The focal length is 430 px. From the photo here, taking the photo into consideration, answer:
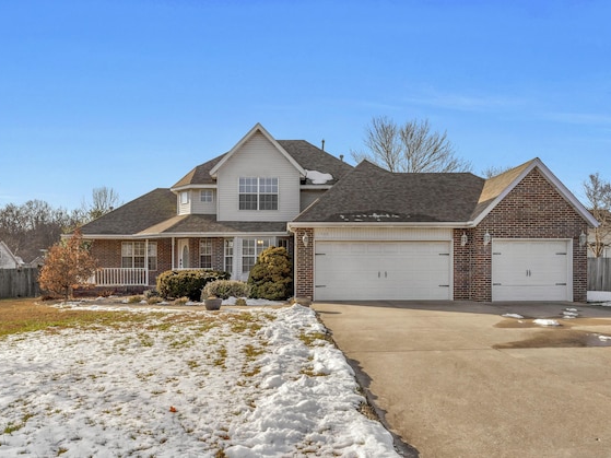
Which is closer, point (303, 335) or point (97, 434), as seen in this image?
point (97, 434)

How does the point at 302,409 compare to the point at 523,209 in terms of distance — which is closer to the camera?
the point at 302,409

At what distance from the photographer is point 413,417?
16.1ft

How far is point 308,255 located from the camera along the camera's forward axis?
1562cm

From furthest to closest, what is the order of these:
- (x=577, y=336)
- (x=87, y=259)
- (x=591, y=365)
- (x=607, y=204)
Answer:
(x=607, y=204) → (x=87, y=259) → (x=577, y=336) → (x=591, y=365)

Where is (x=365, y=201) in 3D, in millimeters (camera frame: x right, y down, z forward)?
(2335, -1061, 16777)

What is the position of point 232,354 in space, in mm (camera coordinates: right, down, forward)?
(-1296, 2227, 7721)

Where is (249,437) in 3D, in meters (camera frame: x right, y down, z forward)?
(-0.55, 2.06, 4.29)

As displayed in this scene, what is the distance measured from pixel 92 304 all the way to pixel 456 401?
47.9 ft

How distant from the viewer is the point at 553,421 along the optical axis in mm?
4674

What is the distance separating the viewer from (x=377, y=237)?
1563 centimetres

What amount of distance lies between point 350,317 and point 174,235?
1017 centimetres

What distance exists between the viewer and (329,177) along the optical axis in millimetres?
21228

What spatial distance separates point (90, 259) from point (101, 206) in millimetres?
36716

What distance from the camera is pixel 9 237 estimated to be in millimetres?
59736

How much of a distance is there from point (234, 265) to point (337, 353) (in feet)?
41.3

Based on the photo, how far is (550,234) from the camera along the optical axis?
49.9 feet

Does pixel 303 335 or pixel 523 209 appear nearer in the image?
pixel 303 335

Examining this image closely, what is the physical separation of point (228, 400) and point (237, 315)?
7.23 metres

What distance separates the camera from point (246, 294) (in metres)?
16.8

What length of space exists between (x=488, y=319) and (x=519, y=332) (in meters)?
1.87

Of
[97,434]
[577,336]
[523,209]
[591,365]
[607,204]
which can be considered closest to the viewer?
[97,434]

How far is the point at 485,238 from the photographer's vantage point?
15186mm
